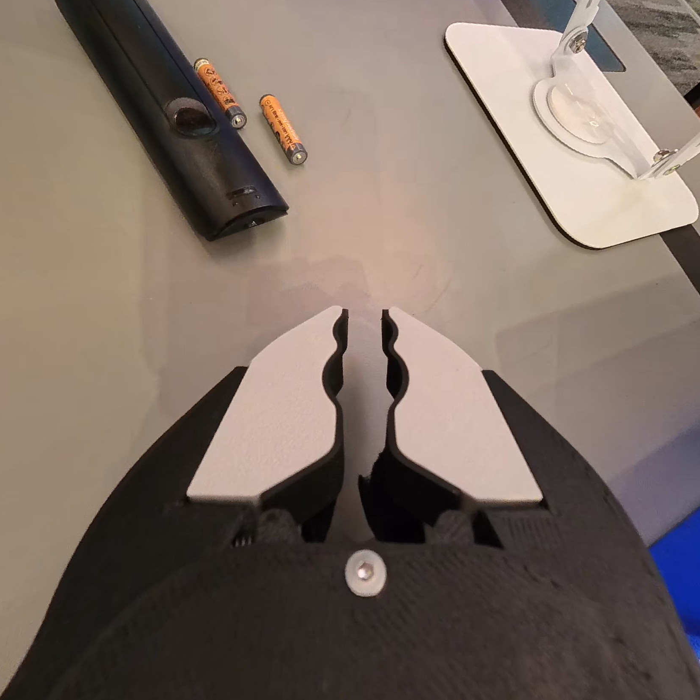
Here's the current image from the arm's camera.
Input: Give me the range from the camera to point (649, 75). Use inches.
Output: about 13.3 in
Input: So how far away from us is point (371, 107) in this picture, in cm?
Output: about 22.1 cm
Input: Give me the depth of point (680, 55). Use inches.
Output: about 86.8 in
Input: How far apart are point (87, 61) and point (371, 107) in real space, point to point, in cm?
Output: about 15.8 cm
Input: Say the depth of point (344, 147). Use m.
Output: about 0.205 m
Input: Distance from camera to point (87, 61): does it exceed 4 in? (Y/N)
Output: Y
